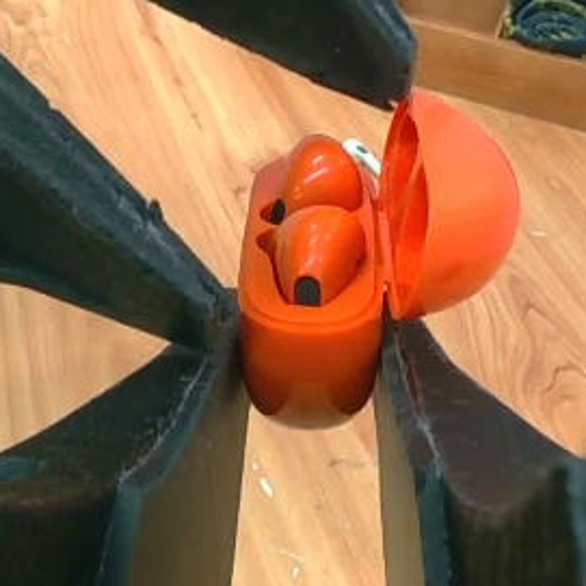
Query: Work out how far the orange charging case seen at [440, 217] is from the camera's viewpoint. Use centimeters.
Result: 11
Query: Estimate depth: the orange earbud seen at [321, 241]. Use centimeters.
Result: 11
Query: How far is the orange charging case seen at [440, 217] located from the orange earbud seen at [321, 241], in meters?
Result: 0.02
